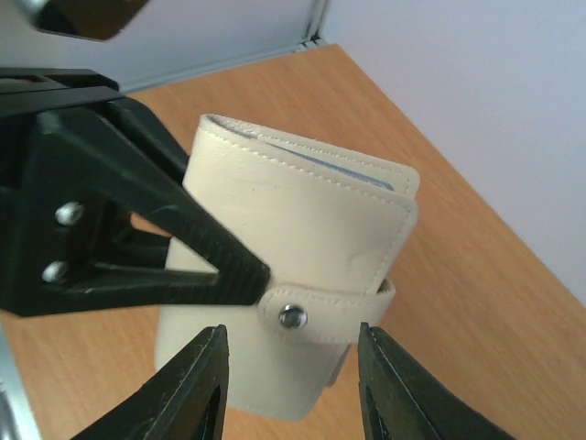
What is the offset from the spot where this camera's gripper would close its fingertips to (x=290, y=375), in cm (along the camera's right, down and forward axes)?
(-0.1, 2.8, 4.6)

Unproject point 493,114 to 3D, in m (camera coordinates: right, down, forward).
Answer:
(0.322, -0.163, 0.565)

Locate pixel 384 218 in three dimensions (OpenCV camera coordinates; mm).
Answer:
(30, 0, 114)

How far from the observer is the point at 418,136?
0.682 meters

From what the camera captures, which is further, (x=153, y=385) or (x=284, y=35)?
(x=284, y=35)

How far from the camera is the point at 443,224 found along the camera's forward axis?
58.7 cm

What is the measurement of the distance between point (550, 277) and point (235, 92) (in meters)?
0.612

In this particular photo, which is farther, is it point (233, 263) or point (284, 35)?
point (284, 35)

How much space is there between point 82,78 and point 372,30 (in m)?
0.675

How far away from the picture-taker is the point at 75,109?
0.097m

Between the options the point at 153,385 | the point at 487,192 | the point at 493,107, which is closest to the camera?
the point at 153,385

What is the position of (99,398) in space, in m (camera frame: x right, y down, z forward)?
(-0.197, 0.186, 0.367)

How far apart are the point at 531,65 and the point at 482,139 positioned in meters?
0.130

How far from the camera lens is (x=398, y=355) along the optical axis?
0.236 ft

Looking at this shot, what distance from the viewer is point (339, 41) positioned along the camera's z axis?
30.13 inches

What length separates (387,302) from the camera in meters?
0.132

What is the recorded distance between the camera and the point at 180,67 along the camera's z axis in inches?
26.28

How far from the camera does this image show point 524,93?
51.8 centimetres

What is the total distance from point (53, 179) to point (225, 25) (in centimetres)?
65.8

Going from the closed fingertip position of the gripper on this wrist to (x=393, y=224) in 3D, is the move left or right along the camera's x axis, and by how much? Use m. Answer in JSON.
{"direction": "right", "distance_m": 0.032}

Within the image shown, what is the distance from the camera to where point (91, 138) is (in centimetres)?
9.6

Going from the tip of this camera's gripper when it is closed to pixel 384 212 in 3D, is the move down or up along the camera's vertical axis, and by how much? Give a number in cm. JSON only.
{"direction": "up", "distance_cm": 3.5}

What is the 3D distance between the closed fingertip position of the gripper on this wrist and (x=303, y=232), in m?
0.037

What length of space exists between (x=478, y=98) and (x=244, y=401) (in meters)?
0.598

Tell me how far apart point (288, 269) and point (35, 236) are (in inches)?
3.03

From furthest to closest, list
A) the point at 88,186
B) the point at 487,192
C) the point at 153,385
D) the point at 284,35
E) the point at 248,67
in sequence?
the point at 284,35 > the point at 248,67 > the point at 487,192 > the point at 88,186 > the point at 153,385

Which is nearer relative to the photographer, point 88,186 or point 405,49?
point 88,186
